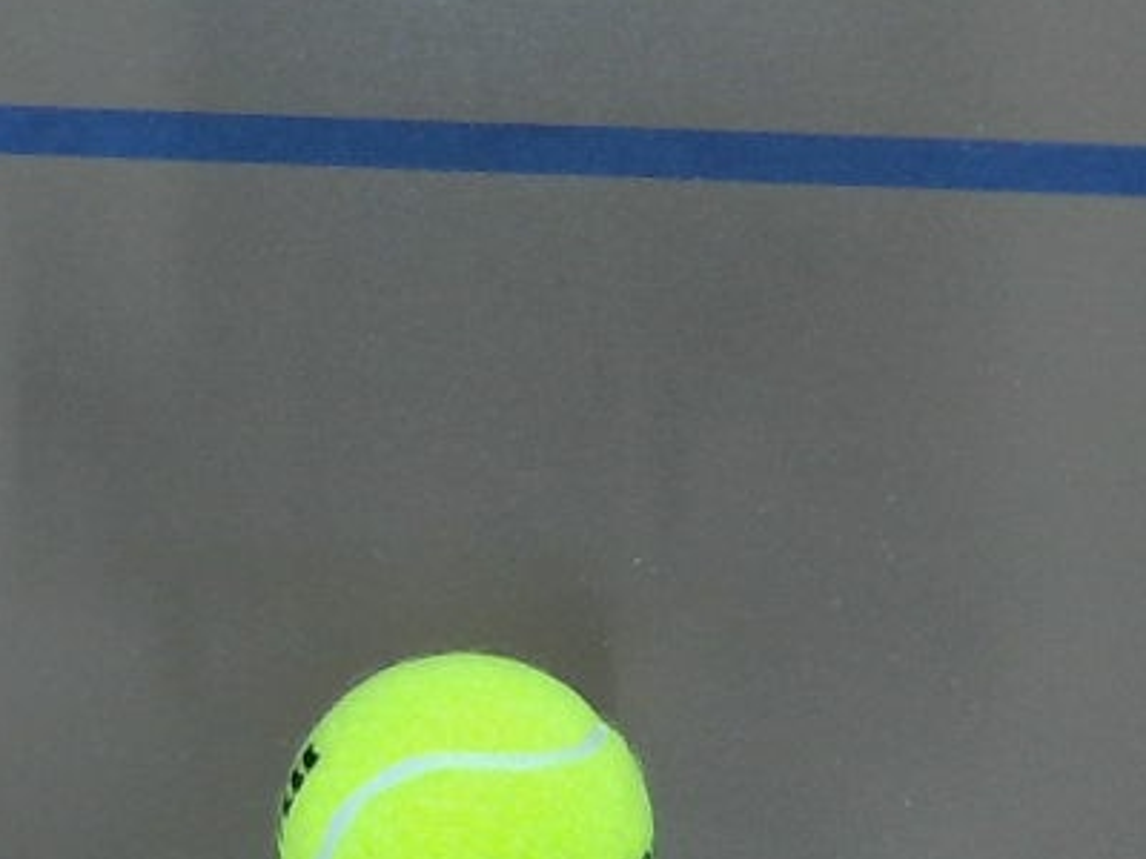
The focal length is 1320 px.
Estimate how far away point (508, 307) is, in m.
0.273
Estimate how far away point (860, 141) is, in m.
0.269
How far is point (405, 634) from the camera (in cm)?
27.5
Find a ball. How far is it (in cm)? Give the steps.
Position in the image: (465, 834)
Edges: (279, 857), (651, 857)
Size in the image = 651 − 279 = 372 px
True size ≈ 6.3 cm
Depth = focal length × true size / size in the image = 1320 × 6.3 / 372 = 22.4 cm
